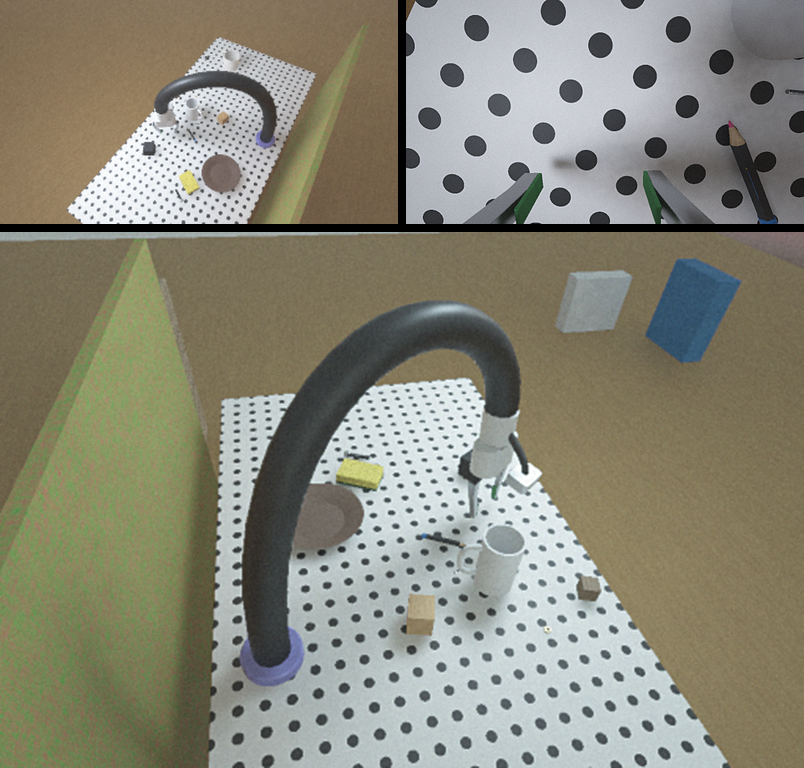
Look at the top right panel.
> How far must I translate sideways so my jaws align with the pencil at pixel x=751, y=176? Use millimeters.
107 millimeters right
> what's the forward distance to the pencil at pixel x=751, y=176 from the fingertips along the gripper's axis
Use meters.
Around 0.011 meters
